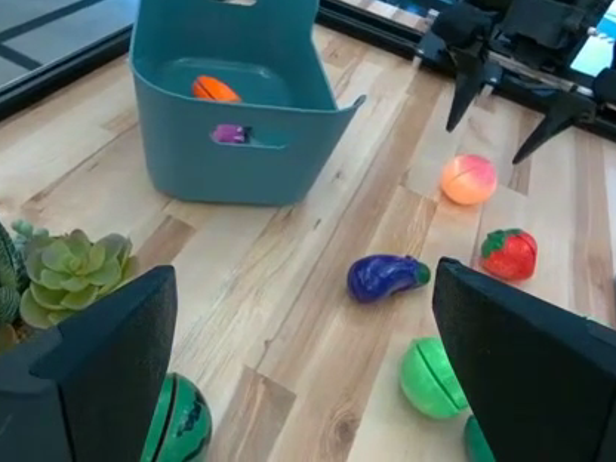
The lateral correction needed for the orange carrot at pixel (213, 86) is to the left.
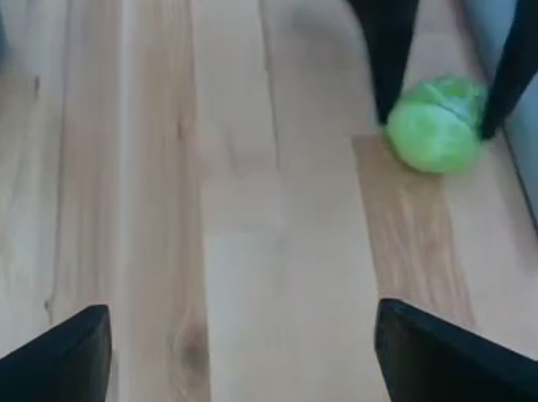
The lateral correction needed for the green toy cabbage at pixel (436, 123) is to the right.
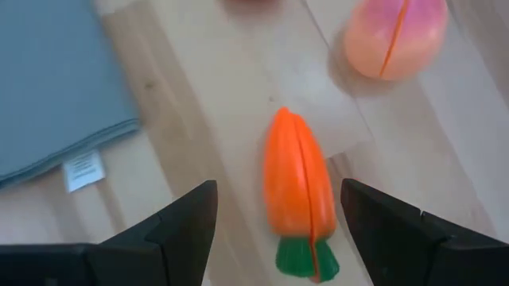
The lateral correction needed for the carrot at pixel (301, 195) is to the right.
